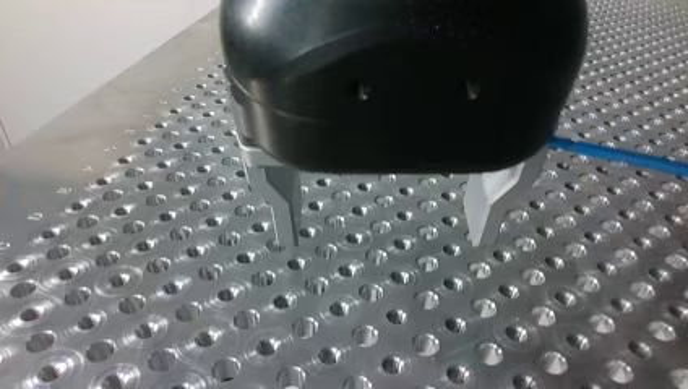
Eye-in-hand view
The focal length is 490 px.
Q: Give me the direct distance from point (127, 101) to the perforated table near (163, 323).
A: It's about 19.1 centimetres.
Q: Give me the direct distance from point (559, 166) to point (135, 239).
A: It's about 21.0 centimetres.
Q: Give me the direct distance from point (463, 300) to point (627, 34).
A: It's about 41.9 centimetres.
